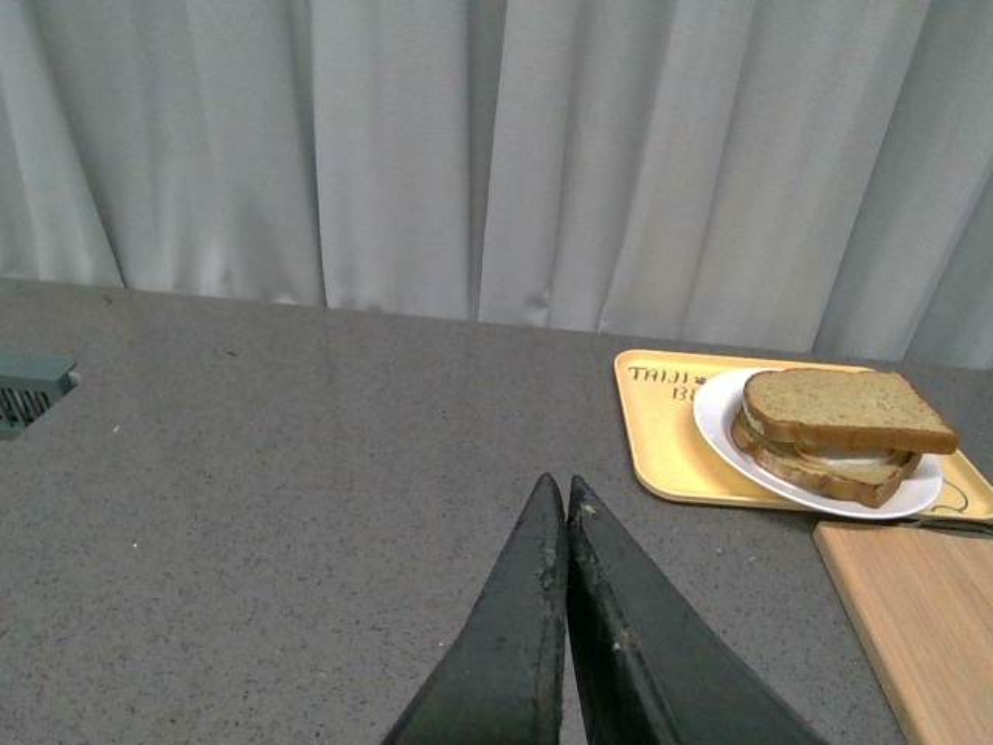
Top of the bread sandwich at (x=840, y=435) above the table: 8.2cm
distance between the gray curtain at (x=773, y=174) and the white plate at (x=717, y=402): 24.3cm
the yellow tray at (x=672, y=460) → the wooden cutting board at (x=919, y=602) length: 20.3cm
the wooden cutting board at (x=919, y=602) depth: 42.1cm
